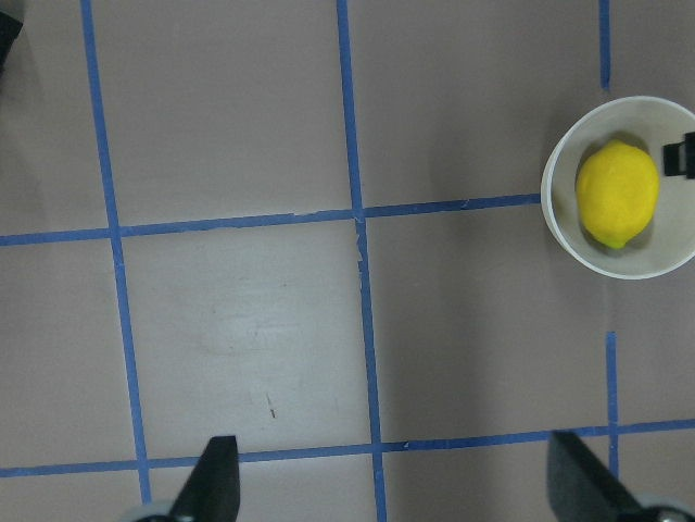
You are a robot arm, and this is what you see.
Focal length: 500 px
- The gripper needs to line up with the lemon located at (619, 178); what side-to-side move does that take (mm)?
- Right: 217 millimetres.
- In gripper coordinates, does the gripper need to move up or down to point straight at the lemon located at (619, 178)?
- Up.
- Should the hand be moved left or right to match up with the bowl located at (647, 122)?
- Right.
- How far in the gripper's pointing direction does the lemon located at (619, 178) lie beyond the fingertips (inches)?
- 10.9 inches.
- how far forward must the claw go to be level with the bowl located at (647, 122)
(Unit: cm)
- 29.3 centimetres.
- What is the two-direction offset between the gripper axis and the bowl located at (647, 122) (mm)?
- Right: 247 millimetres; up: 150 millimetres.
